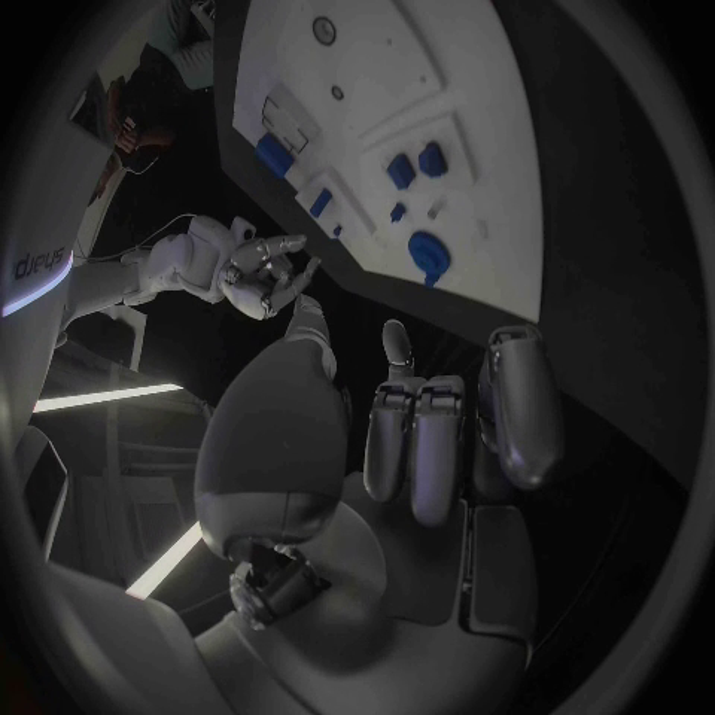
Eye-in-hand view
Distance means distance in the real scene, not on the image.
The distance separating the point at column 484, row 301 and the point at column 373, row 237 is roughly 0.200 meters.
The depth at the point at column 373, row 237 is 0.324 meters.
Of the point at column 312, row 152 and the point at column 475, row 236, the lower depth value goes to the point at column 475, row 236.
The point at column 282, row 282 has a depth from the camera of 0.284 meters.
In camera coordinates, the point at column 529, row 292 has a depth of 0.177 meters.
The photo places the point at column 191, row 243 at a depth of 0.229 meters.
